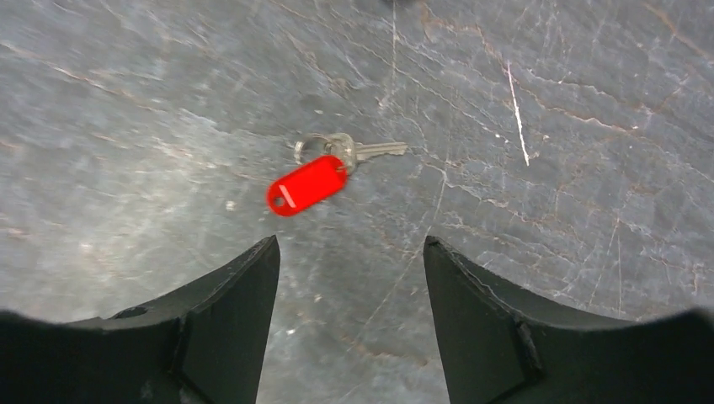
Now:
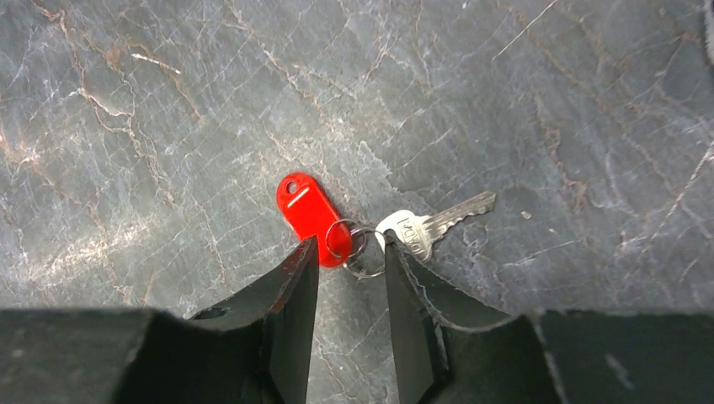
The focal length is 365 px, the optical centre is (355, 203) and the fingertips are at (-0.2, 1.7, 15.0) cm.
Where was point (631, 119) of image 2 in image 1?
[348, 30]
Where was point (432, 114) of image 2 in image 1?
[225, 70]
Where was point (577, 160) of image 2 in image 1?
[331, 65]
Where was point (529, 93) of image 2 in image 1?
[283, 34]
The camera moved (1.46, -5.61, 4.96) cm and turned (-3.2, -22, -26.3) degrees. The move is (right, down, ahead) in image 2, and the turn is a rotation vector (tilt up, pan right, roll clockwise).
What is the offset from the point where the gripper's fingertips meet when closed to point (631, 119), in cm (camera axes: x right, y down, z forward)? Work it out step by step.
Same point in image 1: (348, 30)
Lens distortion: small
With the camera's turn undone = (348, 30) rotated by (3.2, 22, 26.3) degrees = (589, 35)
Shift in y = 35 - 119 = -84 px
Pixels from centre = 35 - 203 = -168 px
Depth = (focal length × move down - pixels from centre × move ahead) / shift = (365 × (-5.61) - (-168) × 4.96) / (-84) = (-2047.65 - (-833.28)) / (-84) = -1214.37 / (-84) = 14.5 cm
Right of the camera = (x - centre x) × depth / focal length = (631 - 355) × 14.5 / 365 = 11.0 cm
Down from the camera = (y - centre y) × depth / focal length = (119 - 203) × 14.5 / 365 = -3.3 cm
Offset = (right, down, depth) - fingertips = (11.0, -3.3, 14.5) - (-0.2, 1.7, 15.0) = (11.2, -5.0, -0.5) cm
If I closed now, would that point be between the fingertips? no
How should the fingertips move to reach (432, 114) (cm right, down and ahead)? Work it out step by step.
Same point in image 1: (225, 70)
Lens distortion: small
With the camera's turn undone = (225, 70) rotated by (3.2, 22, 26.3) degrees = (440, 38)
Shift in y = 38 - 114 = -76 px
Pixels from centre = 38 - 203 = -165 px
Depth = (focal length × move down - pixels from centre × move ahead) / shift = (365 × (-5.61) - (-165) × 4.96) / (-76) = (-2047.65 - (-818.4)) / (-76) = -1229.25 / (-76) = 16.2 cm
Right of the camera = (x - centre x) × depth / focal length = (432 - 355) × 16.2 / 365 = 3.4 cm
Down from the camera = (y - centre y) × depth / focal length = (114 - 203) × 16.2 / 365 = -4.0 cm
Offset = (right, down, depth) - fingertips = (3.4, -4.0, 16.2) - (-0.2, 1.7, 15.0) = (3.6, -5.7, 1.2) cm
If I closed now, would that point be between the fingertips? no
